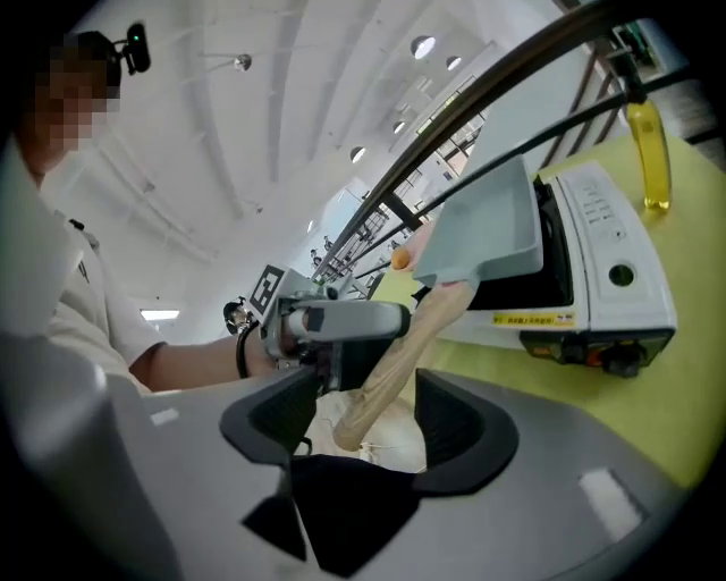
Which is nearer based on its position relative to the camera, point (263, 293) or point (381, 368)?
point (381, 368)

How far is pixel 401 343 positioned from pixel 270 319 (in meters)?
0.124

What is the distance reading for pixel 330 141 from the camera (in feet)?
14.208

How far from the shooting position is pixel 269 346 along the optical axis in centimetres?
15.3

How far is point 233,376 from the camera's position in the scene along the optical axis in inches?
6.34

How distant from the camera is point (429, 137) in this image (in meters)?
0.424

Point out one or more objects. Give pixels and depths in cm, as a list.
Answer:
- handle [397,364]: 11.7 cm

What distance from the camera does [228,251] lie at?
12.075ft

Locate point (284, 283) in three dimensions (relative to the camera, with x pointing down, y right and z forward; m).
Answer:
(-0.003, -0.082, 0.159)

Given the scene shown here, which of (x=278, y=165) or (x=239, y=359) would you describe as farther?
(x=278, y=165)

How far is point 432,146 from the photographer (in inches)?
17.86

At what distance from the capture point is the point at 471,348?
0.228m

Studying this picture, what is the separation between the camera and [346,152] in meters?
4.973

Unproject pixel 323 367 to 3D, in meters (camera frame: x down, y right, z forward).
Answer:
(0.083, -0.045, 0.164)

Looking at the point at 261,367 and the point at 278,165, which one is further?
the point at 278,165

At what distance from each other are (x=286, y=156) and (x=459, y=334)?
17.415ft

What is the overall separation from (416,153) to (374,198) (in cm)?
30.5

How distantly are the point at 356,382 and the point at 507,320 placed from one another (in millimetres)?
168
